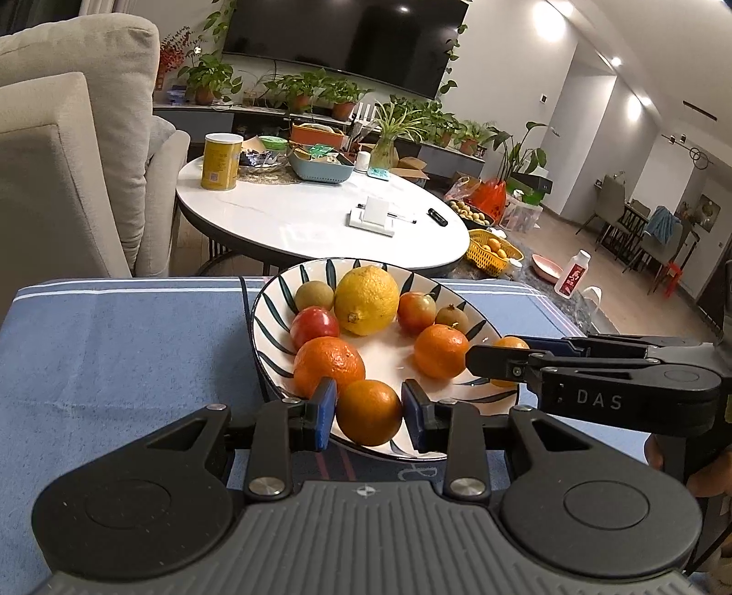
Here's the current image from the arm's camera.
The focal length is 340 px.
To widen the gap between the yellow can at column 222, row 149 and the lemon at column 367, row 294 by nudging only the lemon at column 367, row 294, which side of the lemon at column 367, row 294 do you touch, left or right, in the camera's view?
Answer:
Left.
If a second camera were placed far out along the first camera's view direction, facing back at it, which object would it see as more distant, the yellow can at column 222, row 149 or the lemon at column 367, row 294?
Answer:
The lemon.
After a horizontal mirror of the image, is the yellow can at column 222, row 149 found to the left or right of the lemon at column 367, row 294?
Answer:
Right.
